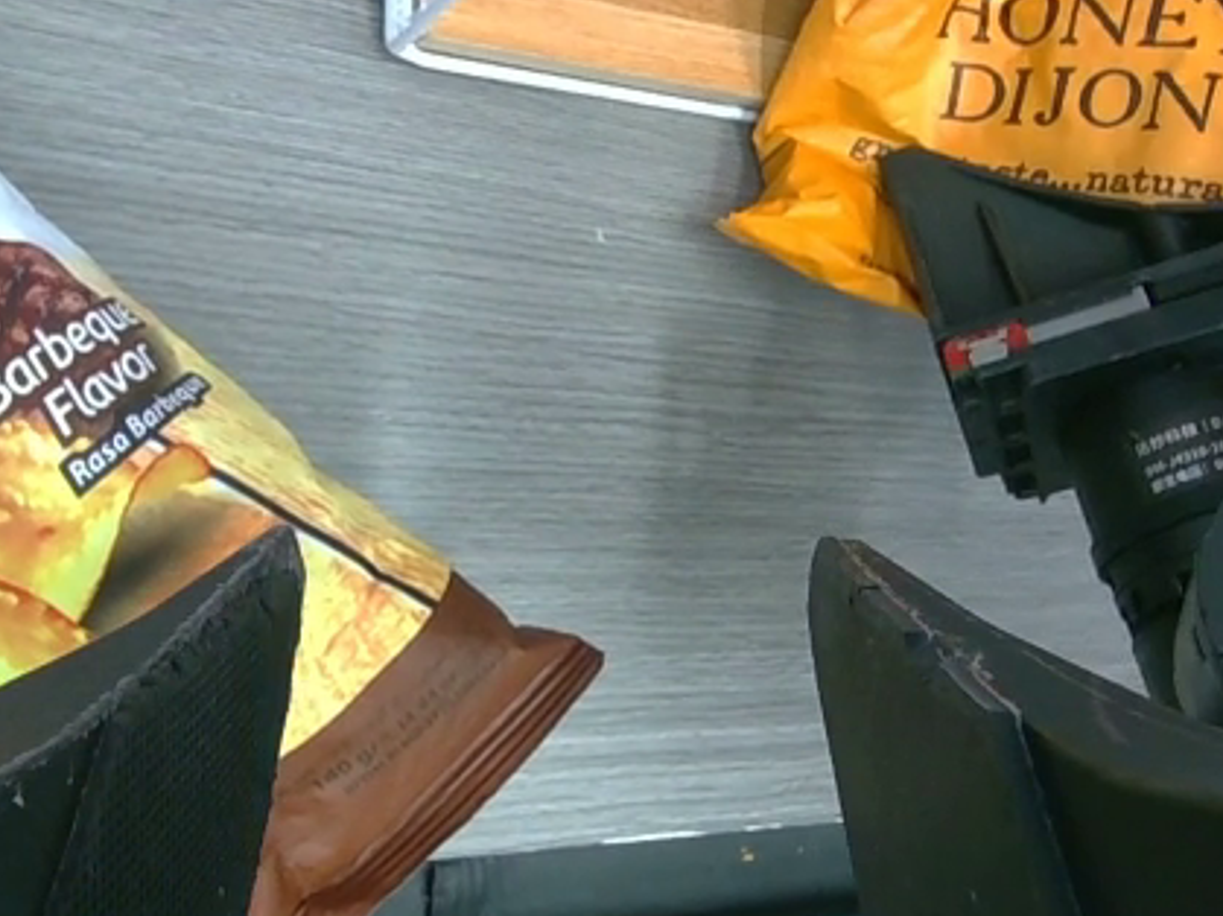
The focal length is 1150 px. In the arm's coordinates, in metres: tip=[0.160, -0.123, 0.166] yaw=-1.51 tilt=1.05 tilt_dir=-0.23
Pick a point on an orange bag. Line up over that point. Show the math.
Orange bag: at (1072, 13)
Where the gripper would land: (389, 561)
Error right in the picture ~ 0.185 m
Error up in the picture ~ 0.145 m
Picture right, in the arm's axes = (cos(yaw), sin(yaw)) = (cos(-1.51), sin(-1.51)) = (0.061, -0.998)
Picture up, in the arm's axes = (-sin(yaw), cos(yaw)) = (0.998, 0.061)
Move = error right * picture right + error up * picture up = 0.185 * (0.061, -0.998) + 0.145 * (0.998, 0.061) = (0.156, -0.176) m
Goal = tip + move = (0.160, -0.123) + (0.156, -0.176) = (0.316, -0.299) m
Length of the move = sqrt(0.156**2 + (-0.176)**2) = 0.235 m
Lined up before moving (within 0.02 m)? 0.235 >= 0.02, so no
